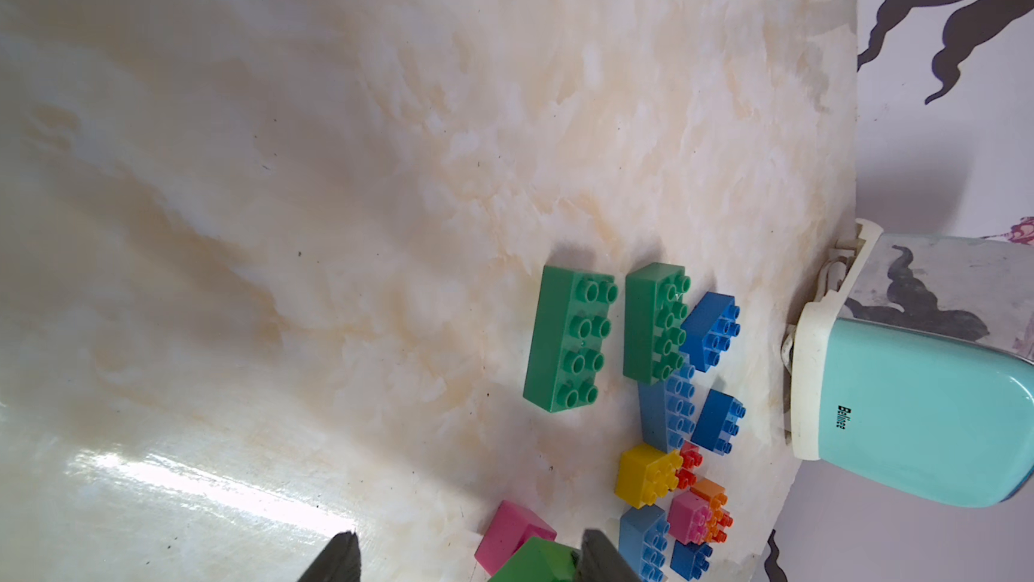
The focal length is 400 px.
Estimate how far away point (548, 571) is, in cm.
17.3
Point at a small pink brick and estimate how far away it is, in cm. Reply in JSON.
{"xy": [689, 515], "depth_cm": 34.8}
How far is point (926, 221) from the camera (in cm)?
52.1
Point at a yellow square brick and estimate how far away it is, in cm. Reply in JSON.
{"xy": [645, 480], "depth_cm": 27.0}
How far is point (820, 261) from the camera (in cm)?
47.2
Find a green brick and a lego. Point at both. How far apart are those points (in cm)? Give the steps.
Green brick: at (577, 295), depth ≈ 17.9 cm
Lego: at (657, 283), depth ≈ 22.0 cm
Offset across the image ≈ 5.7 cm
Depth offset = 22.0 - 17.9 = 4.1 cm
Straight-line distance = sqrt(offset across the image^2 + depth offset^2) = sqrt(5.7^2 + 4.1^2) = 7.0 cm
